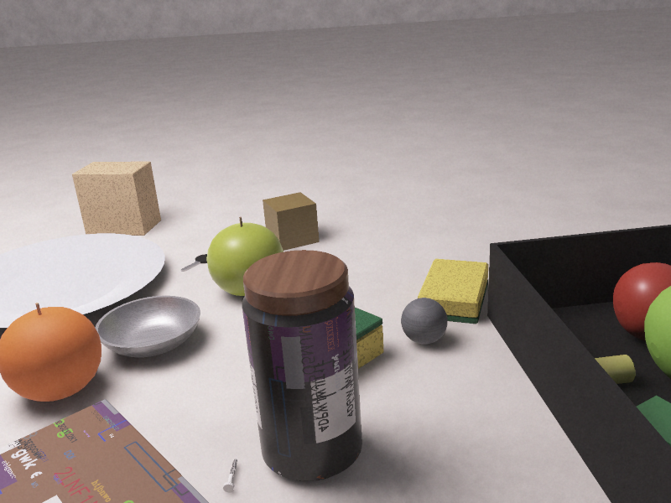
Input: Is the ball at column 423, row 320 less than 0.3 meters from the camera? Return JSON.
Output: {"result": false}
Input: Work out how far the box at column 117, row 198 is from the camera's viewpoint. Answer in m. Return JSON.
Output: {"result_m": 0.854}
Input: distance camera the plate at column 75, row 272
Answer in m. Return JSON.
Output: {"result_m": 0.767}
